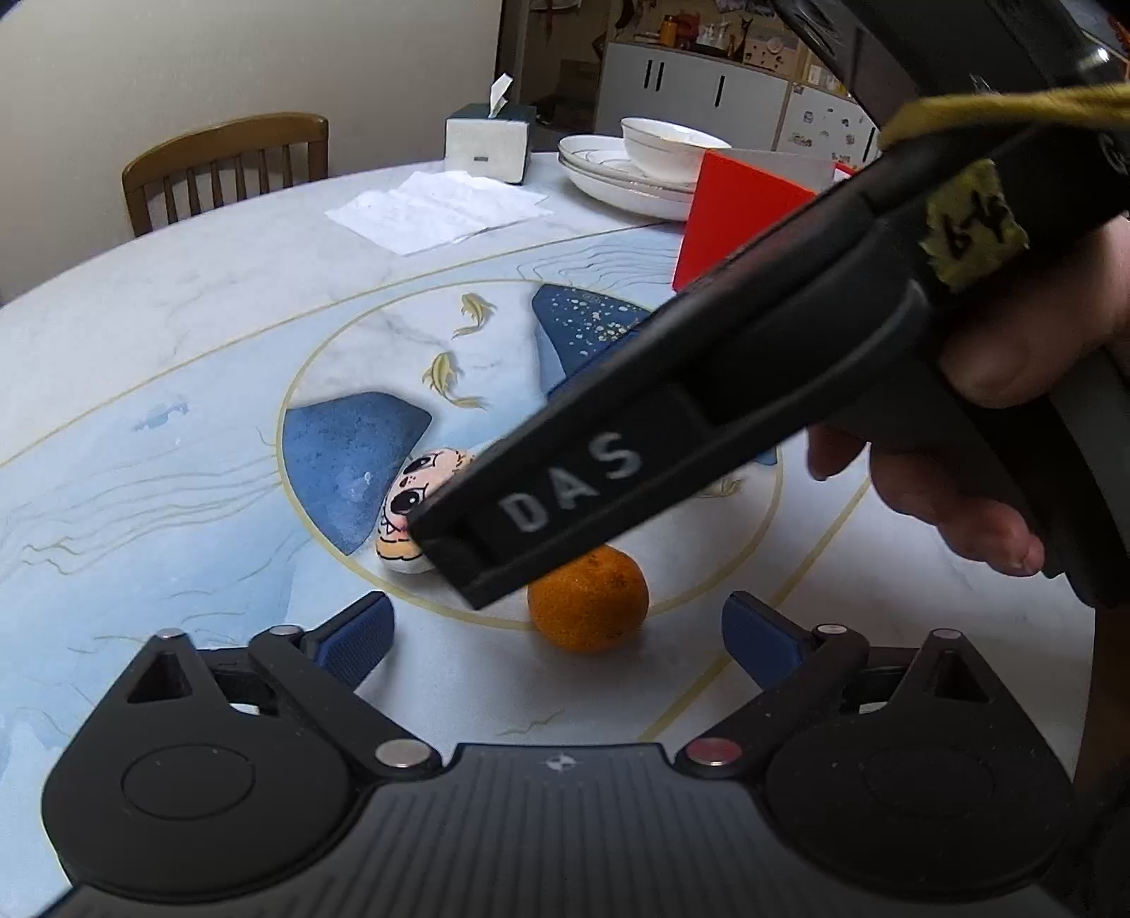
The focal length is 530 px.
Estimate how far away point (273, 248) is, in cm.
35.8
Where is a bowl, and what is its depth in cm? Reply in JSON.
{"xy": [669, 151], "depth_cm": 41.8}
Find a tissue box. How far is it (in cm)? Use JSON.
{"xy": [492, 147], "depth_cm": 47.4}
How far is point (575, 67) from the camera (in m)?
2.19
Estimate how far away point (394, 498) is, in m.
0.17
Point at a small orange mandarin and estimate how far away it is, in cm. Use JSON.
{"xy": [590, 604], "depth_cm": 14.9}
